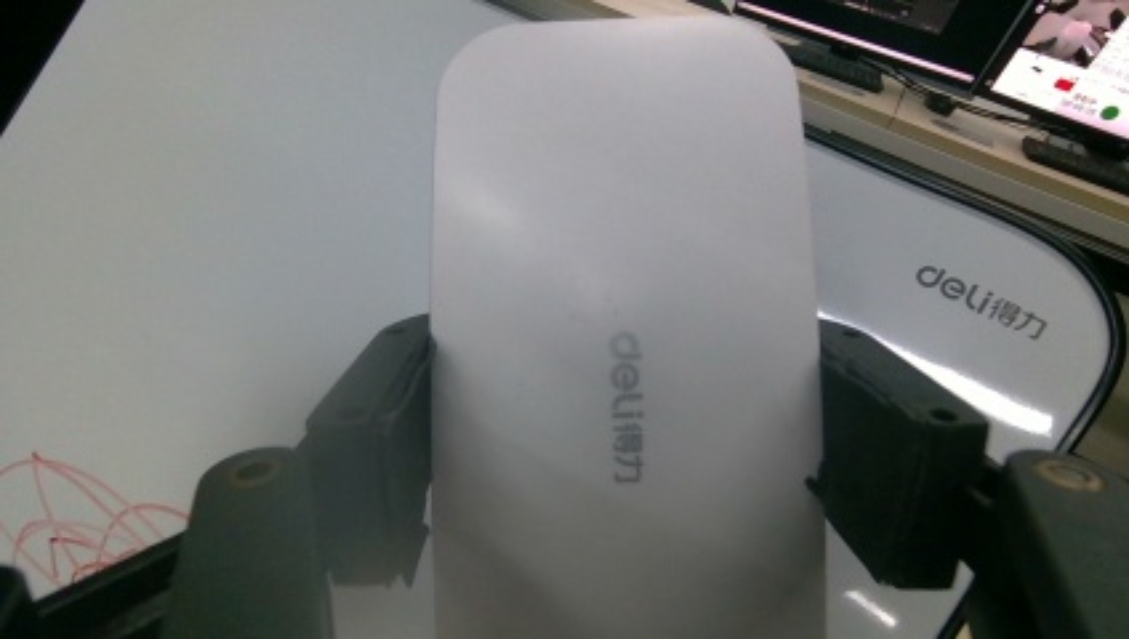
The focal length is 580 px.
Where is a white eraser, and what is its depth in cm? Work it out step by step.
Location: (629, 515)
Edges: (432, 332), (816, 327)
Size in the image = sqrt((816 - 432)^2 + (332 - 327)^2) = 384 px
Real size ≈ 5.8 cm
Distance = focal length * real size / size in the image = 580 * 5.8 / 384 = 8.8 cm
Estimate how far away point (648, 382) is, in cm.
8.4
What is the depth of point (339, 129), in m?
0.20
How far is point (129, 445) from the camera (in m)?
0.21
